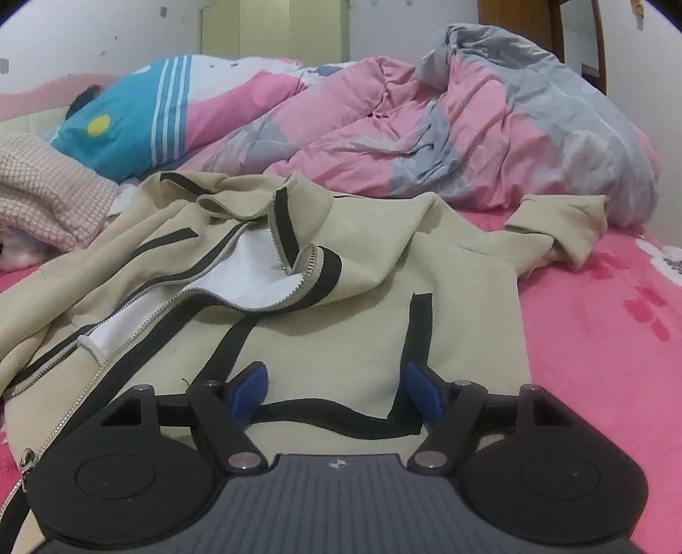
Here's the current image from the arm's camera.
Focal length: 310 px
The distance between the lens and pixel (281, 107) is 0.58 m.
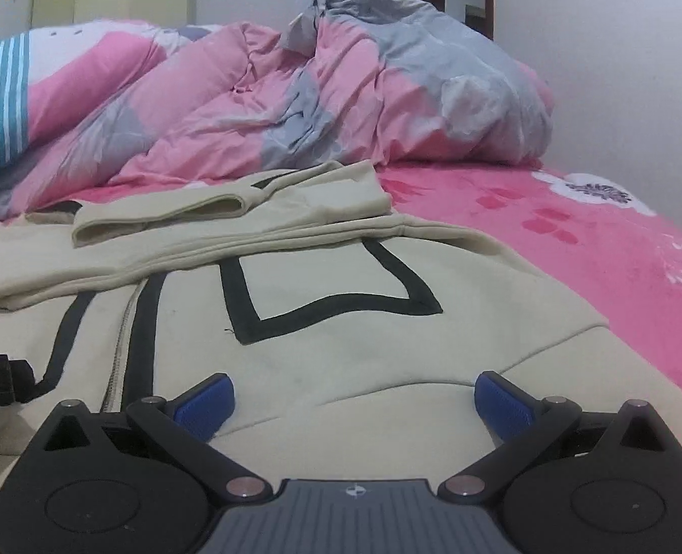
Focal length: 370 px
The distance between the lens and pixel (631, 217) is 0.39 m.
